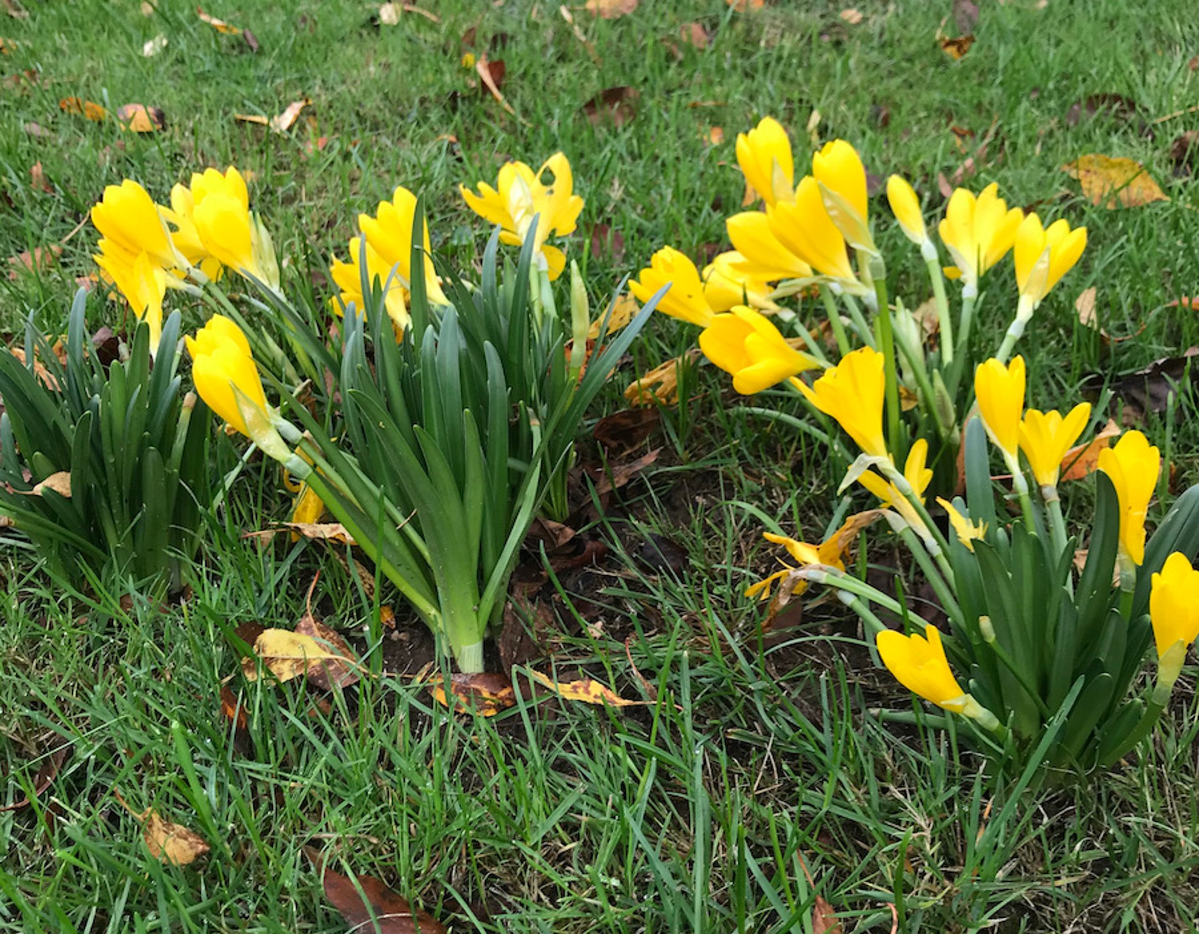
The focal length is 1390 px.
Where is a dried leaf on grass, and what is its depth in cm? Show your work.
Location: (291, 655)
Endpoints: (242, 659), (351, 654)
Apparent size = √((351 - 242)² + (659 - 654)²) = 109 px
True size ≈ 3.9 cm
Depth = focal length × true size / apparent size = 1390 × 3.9 / 109 = 49.7 cm
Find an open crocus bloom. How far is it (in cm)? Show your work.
Location: (529, 205)
Endpoints: (463, 184), (571, 233)
Apparent size = √((571 - 463)² + (233 - 184)²) = 119 px
True size ≈ 4.9 cm
Depth = focal length × true size / apparent size = 1390 × 4.9 / 119 = 57.2 cm
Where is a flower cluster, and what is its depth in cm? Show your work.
Location: (180, 241)
Endpoints: (96, 255), (261, 226)
Apparent size = √((261 - 96)² + (255 - 226)²) = 168 px
True size ≈ 6.6 cm
Depth = focal length × true size / apparent size = 1390 × 6.6 / 168 = 54.6 cm
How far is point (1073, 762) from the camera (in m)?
0.45
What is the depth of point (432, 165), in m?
0.78
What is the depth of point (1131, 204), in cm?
71.6
